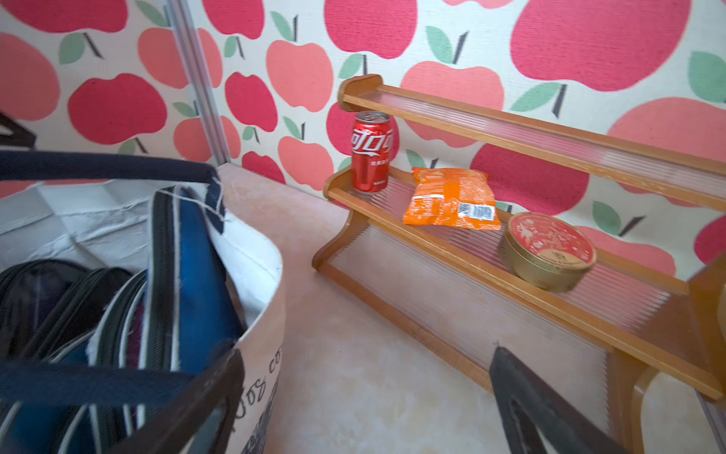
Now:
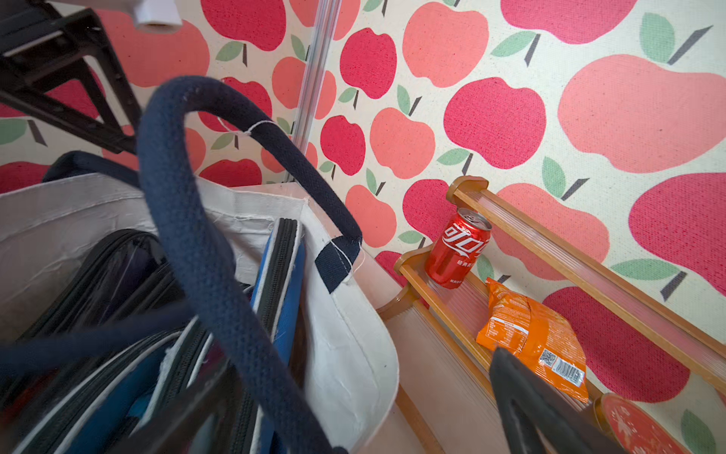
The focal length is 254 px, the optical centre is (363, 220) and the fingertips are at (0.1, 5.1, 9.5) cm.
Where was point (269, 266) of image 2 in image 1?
[153, 233]
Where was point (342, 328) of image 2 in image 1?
[240, 258]
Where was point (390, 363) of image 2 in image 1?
[279, 264]
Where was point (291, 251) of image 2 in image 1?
[172, 213]
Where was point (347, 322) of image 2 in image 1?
[242, 251]
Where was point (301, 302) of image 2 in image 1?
[214, 255]
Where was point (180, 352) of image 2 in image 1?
[102, 330]
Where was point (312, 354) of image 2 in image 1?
[235, 288]
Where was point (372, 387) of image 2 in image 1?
[274, 287]
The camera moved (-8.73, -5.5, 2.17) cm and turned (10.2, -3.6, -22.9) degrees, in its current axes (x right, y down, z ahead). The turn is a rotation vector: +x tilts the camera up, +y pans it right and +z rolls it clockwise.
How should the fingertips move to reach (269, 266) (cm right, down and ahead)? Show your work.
Match in image 1: (153, 233)
Lens distortion: small
Without the rotation = (153, 233) rotated by (-10.2, 3.6, 22.9) degrees = (181, 200)
Parallax in x = 181 - 269 = -88 px
Pixels from centre = 181 - 363 = -182 px
Depth = (focal length · move right - pixels from centre · move ahead) / parallax = (254 · (-8.73) - (-182) · 2.17) / (-88) = (-2217.42 - (-394.94)) / (-88) = -1822.48 / (-88) = 20.7 cm
Right of the camera ≈ -7.7 cm
Down from the camera ≈ 3.5 cm
Offset = (right, down, depth) - fingertips = (-7.7, 3.5, 20.7) - (0.1, 5.1, 9.5) = (-7.8, -1.6, 11.2) cm
Between the fingers? no
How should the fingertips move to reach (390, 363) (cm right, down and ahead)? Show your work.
Match in image 1: (279, 264)
Lens distortion: small
Without the rotation = (279, 264) rotated by (-10.2, 3.6, 22.9) degrees = (274, 275)
Parallax in x = 274 - 390 = -116 px
Pixels from centre = 274 - 363 = -89 px
Depth = (focal length · move right - pixels from centre · move ahead) / parallax = (254 · (-8.73) - (-89) · 2.17) / (-116) = (-2217.42 - (-193.13)) / (-116) = -2024.29 / (-116) = 17.5 cm
Right of the camera ≈ 1.9 cm
Down from the camera ≈ 9.2 cm
Offset = (right, down, depth) - fingertips = (1.9, 9.2, 17.5) - (0.1, 5.1, 9.5) = (1.8, 4.1, 8.0) cm
Between the fingers? no
